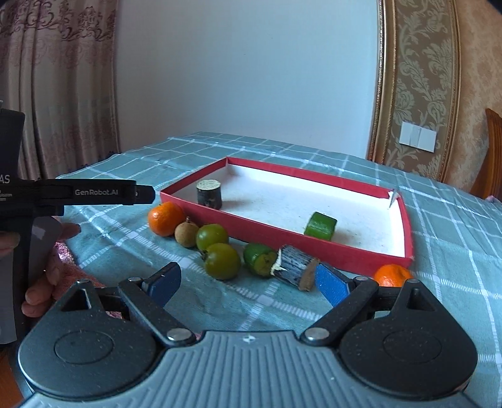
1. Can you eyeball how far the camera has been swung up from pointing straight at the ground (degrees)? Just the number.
62
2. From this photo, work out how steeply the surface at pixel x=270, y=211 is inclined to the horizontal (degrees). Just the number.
1
